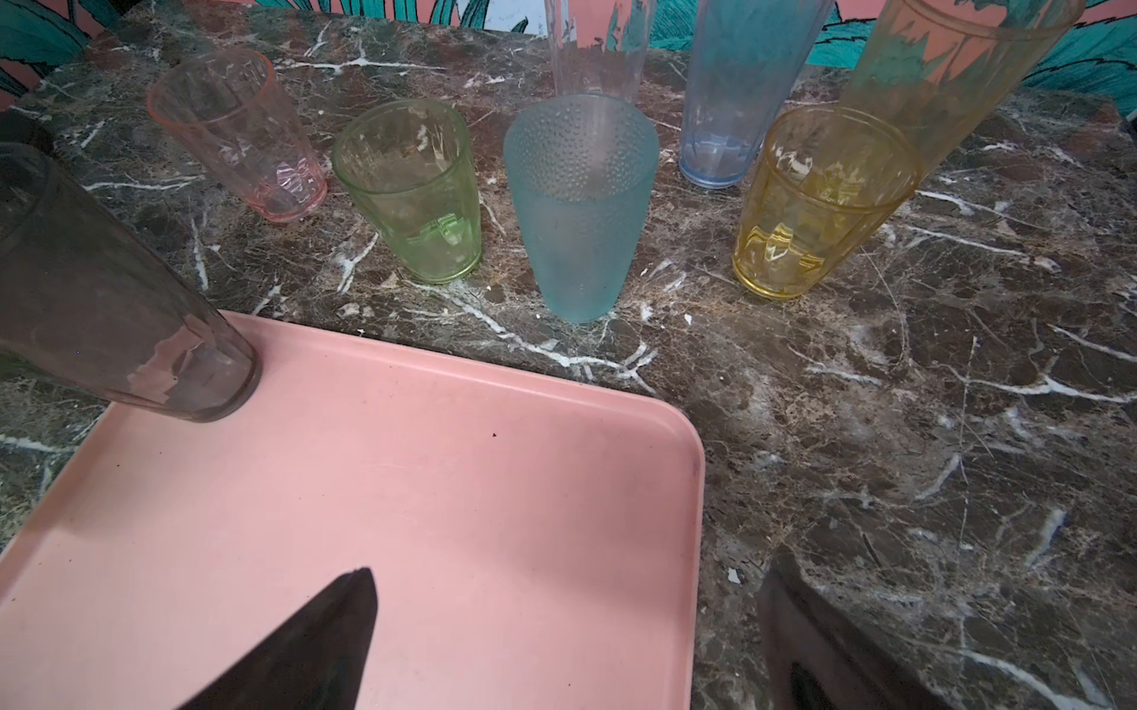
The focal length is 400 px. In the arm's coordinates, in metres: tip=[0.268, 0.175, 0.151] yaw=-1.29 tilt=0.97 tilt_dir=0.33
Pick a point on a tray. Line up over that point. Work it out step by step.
Tray: at (511, 489)
Spot straight below the gripper: (575, 599)
Offset right in the picture ≈ -0.037 m
Offset up in the picture ≈ 0.055 m
Picture right, in the arm's axes = (cos(yaw), sin(yaw)) = (cos(-1.29), sin(-1.29)) = (0.277, -0.961)
Picture up, in the arm's axes = (-sin(yaw), cos(yaw)) = (0.961, 0.277)
Move = offset right × picture right + offset up × picture up = -0.037 × (0.277, -0.961) + 0.055 × (0.961, 0.277) = (0.043, 0.051) m
Goal = tip + move = (0.268, 0.175) + (0.043, 0.051) = (0.311, 0.226) m
Length of the move = √(0.043² + 0.051²) = 0.067 m
Lined up already (within 0.02 m)? 0.067 ≥ 0.02, so no
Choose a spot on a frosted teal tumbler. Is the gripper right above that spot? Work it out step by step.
Frosted teal tumbler: at (582, 144)
Spot straight below the gripper: (575, 599)
Offset right in the picture ≈ 0.012 m
Offset up in the picture ≈ 0.218 m
Picture right, in the arm's axes = (cos(yaw), sin(yaw)) = (cos(-1.29), sin(-1.29)) = (0.277, -0.961)
Picture up, in the arm's axes = (-sin(yaw), cos(yaw)) = (0.961, 0.277)
Move = offset right × picture right + offset up × picture up = 0.012 × (0.277, -0.961) + 0.218 × (0.961, 0.277) = (0.213, 0.049) m
Goal = tip + move = (0.268, 0.175) + (0.213, 0.049) = (0.481, 0.224) m
Length of the move = √(0.213² + 0.049²) = 0.219 m
Lined up (within 0.02 m)? 0.219 ≥ 0.02, so no
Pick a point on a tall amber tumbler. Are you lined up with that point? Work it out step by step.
Tall amber tumbler: at (949, 52)
Spot straight below the gripper: (575, 599)
Offset right in the picture ≈ 0.199 m
Offset up in the picture ≈ 0.227 m
Picture right, in the arm's axes = (cos(yaw), sin(yaw)) = (cos(-1.29), sin(-1.29)) = (0.277, -0.961)
Picture up, in the arm's axes = (-sin(yaw), cos(yaw)) = (0.961, 0.277)
Move = offset right × picture right + offset up × picture up = 0.199 × (0.277, -0.961) + 0.227 × (0.961, 0.277) = (0.273, -0.128) m
Goal = tip + move = (0.268, 0.175) + (0.273, -0.128) = (0.541, 0.047) m
Length of the move = √(0.273² + (-0.128)²) = 0.302 m
Lined up (within 0.02 m)? 0.302 ≥ 0.02, so no
